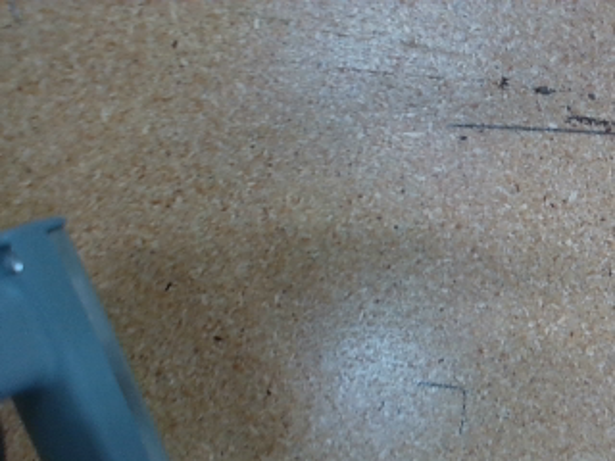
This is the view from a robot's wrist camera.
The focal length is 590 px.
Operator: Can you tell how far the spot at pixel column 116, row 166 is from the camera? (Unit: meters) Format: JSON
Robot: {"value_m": 0.189}
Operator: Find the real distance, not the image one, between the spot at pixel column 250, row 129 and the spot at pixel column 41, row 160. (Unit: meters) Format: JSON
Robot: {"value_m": 0.068}
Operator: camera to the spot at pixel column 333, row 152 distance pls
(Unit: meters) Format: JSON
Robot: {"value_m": 0.187}
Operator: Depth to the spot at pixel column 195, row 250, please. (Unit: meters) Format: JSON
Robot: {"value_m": 0.192}
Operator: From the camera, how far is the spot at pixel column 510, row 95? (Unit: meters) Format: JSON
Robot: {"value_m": 0.185}
